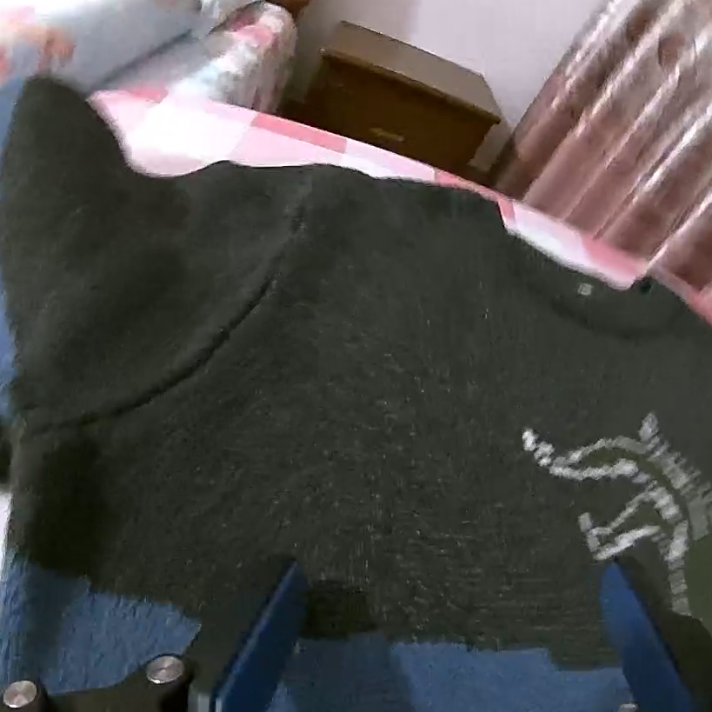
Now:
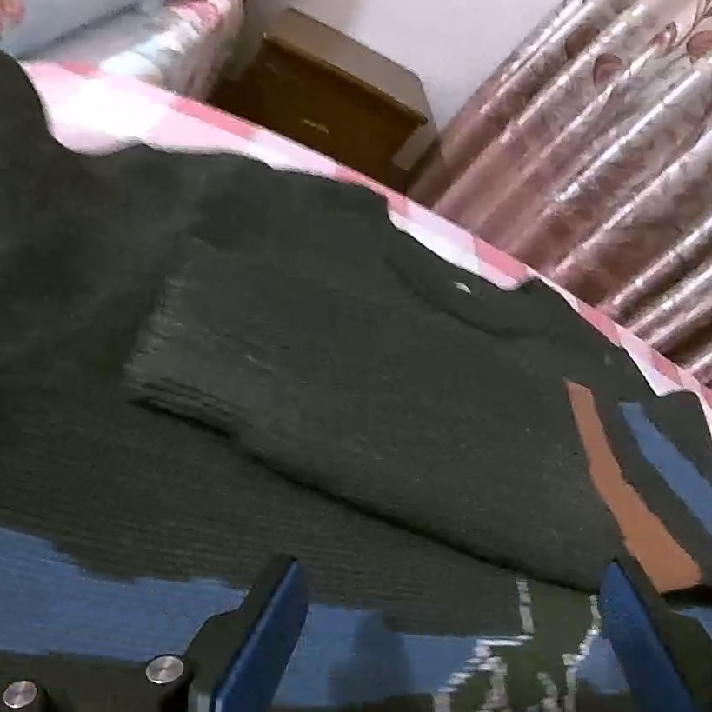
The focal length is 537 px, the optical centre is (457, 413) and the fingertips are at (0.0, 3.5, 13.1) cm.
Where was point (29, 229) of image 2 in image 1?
[111, 262]
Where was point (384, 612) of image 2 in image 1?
[547, 649]
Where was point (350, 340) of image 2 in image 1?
[482, 356]
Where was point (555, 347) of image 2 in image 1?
[682, 348]
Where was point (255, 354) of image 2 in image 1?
[379, 379]
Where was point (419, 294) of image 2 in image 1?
[543, 302]
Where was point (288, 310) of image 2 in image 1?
[411, 329]
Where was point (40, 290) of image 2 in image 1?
[130, 327]
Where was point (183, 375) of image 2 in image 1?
[301, 410]
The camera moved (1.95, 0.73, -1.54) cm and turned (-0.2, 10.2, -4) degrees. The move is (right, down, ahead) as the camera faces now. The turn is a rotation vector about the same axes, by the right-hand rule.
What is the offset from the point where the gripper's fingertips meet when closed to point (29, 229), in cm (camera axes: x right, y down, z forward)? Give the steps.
In image 1: (111, 262)
Lens distortion: too large to triangulate
Estimated depth ≈ 14.1 cm
Right of the camera ≈ -15.7 cm
Down from the camera ≈ -6.7 cm
Offset = (right, down, depth) − fingertips = (-15.7, -6.7, 14.1) − (0.0, 3.5, 13.1) = (-15.7, -10.2, 1.0) cm
Between the fingers? no
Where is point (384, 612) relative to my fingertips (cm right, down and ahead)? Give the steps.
In image 1: (547, 649)
Lens distortion: too large to triangulate
Estimated depth ≈ 17.7 cm
Right of the camera ≈ -2.5 cm
Down from the camera ≈ 7.0 cm
Offset = (right, down, depth) − fingertips = (-2.5, 7.0, 17.7) − (0.0, 3.5, 13.1) = (-2.5, 3.5, 4.6) cm
Between the fingers? no
